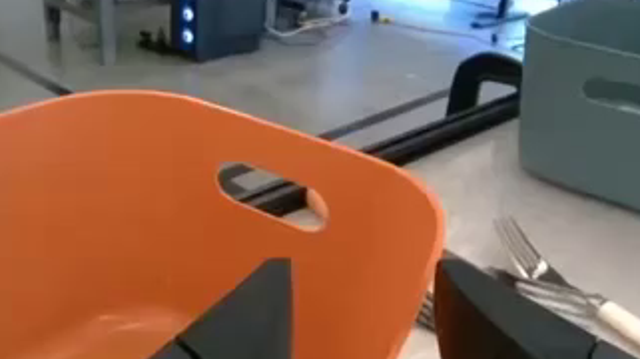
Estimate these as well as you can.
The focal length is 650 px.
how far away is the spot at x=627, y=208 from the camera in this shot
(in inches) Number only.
19.5
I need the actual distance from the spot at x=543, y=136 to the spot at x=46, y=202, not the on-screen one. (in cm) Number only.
37.4
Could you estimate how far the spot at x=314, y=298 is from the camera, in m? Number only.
0.285
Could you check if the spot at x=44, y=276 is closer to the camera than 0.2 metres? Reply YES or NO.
NO
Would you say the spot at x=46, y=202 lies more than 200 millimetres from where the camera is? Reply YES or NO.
YES
